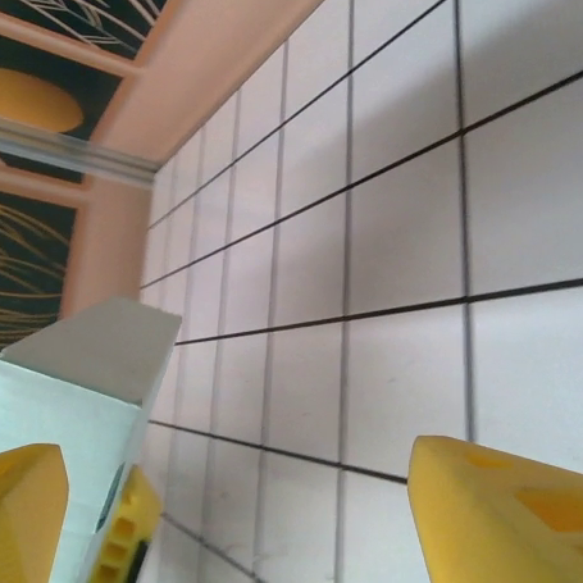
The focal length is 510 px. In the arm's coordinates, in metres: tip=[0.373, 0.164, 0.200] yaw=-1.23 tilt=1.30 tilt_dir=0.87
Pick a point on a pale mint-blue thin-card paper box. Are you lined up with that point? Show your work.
Pale mint-blue thin-card paper box: pixel (74, 387)
Where the gripper would land if lowered straight down: right of the picture
Error right in the picture ≈ -0.043 m
Error up in the picture ≈ 0.024 m
Picture right, in the arm's axes = (cos(yaw), sin(yaw)) = (cos(-1.23), sin(-1.23)) = (0.334, -0.942)
Picture up, in the arm's axes = (-sin(yaw), cos(yaw)) = (0.942, 0.334)
Move = error right × picture right + error up × picture up = -0.043 × (0.334, -0.942) + 0.024 × (0.942, 0.334) = (0.008, 0.049) m
Goal = tip + move = (0.373, 0.164) + (0.008, 0.049) = (0.381, 0.213) m
Length of the move = √(0.008² + 0.049²) = 0.050 m
Lined up (within 0.02 m)? 0.050 ≥ 0.02, so no
